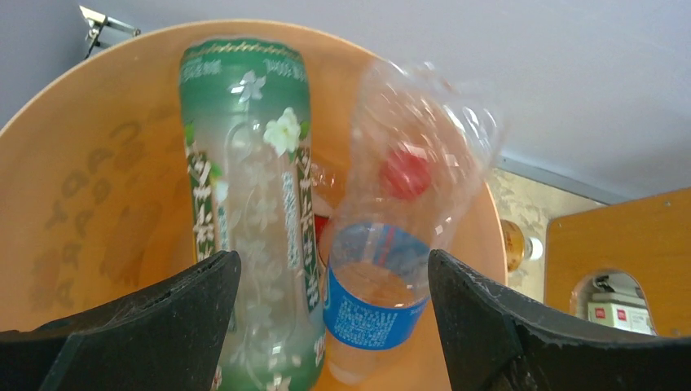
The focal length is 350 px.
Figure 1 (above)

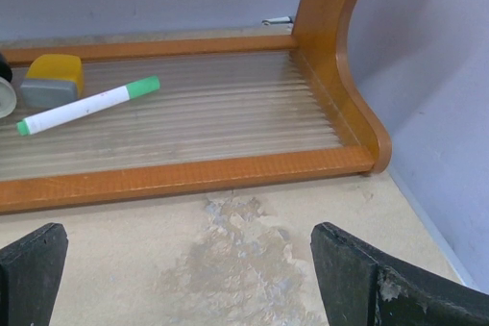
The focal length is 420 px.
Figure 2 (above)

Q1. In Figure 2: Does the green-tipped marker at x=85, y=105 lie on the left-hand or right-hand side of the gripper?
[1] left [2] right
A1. 1

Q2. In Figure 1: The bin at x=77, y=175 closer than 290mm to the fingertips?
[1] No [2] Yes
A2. 2

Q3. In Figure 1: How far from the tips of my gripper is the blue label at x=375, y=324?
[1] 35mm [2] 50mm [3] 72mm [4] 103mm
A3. 2

